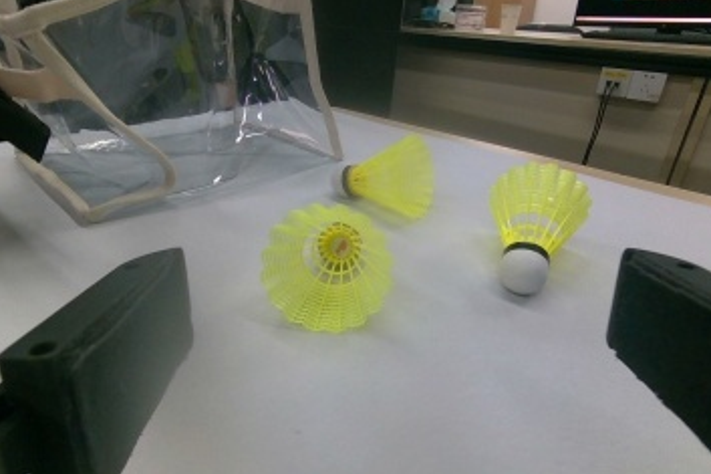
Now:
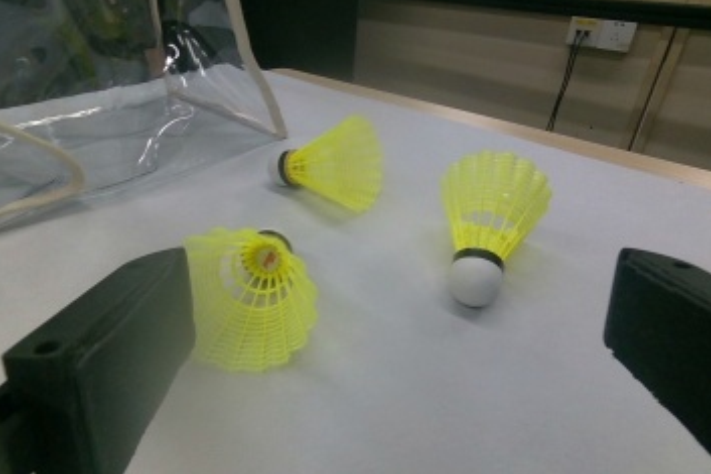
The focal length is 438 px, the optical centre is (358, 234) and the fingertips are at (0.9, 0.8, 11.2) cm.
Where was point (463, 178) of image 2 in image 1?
[512, 185]
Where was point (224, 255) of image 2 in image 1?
[308, 237]
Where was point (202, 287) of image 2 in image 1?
[287, 263]
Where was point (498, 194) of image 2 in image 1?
[544, 198]
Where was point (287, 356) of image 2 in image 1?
[363, 319]
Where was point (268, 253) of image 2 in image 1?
[341, 241]
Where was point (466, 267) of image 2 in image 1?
[516, 257]
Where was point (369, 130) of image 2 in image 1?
[424, 148]
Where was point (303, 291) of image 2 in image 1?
[376, 269]
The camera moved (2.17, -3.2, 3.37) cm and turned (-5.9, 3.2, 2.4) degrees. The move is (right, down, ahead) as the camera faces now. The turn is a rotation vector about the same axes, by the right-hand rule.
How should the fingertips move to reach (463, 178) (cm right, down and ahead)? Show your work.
In image 1: (512, 185)
Lens distortion: small
With the camera's turn undone = (512, 185) rotated by (5.9, -3.2, -2.4) degrees = (484, 134)
Disparity in y = 134 - 178 = -44 px
Pixels from centre = 134 - 234 = -100 px
Depth = (focal length · move down - pixels from centre · move ahead) / disparity = (438 · (-3.2) - (-100) · 3.37) / (-44) = (-1401.6 - (-337)) / (-44) = -1064.6 / (-44) = 24.2 cm
Right of the camera = (x - centre x) · depth / focal length = (463 - 358) · 24.2 / 438 = 5.8 cm
Down from the camera = (y - centre y) · depth / focal length = (178 - 234) · 24.2 / 438 = -3.1 cm
From the fingertips = (right, down, depth) - fingertips = (5.8, -3.1, 24.2) - (0.9, 0.8, 11.2) = (4.9, -3.9, 13.0) cm
Is that point where the fingertips would close? no
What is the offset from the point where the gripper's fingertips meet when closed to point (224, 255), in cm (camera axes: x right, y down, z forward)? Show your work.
In image 1: (308, 237)
Lens distortion: small
With the camera's turn undone = (308, 237) rotated by (5.9, -3.2, -2.4) degrees = (282, 194)
Disparity in y = 194 - 255 = -61 px
Pixels from centre = 194 - 234 = -40 px
Depth = (focal length · move down - pixels from centre · move ahead) / disparity = (438 · (-3.2) - (-40) · 3.37) / (-61) = (-1401.6 - (-134.8)) / (-61) = -1266.8 / (-61) = 20.8 cm
Right of the camera = (x - centre x) · depth / focal length = (224 - 358) · 20.8 / 438 = -6.4 cm
Down from the camera = (y - centre y) · depth / focal length = (255 - 234) · 20.8 / 438 = 1.0 cm
From the fingertips = (right, down, depth) - fingertips = (-6.4, 1.0, 20.8) - (0.9, 0.8, 11.2) = (-7.3, 0.2, 9.6) cm
Is that point where the fingertips would close? no
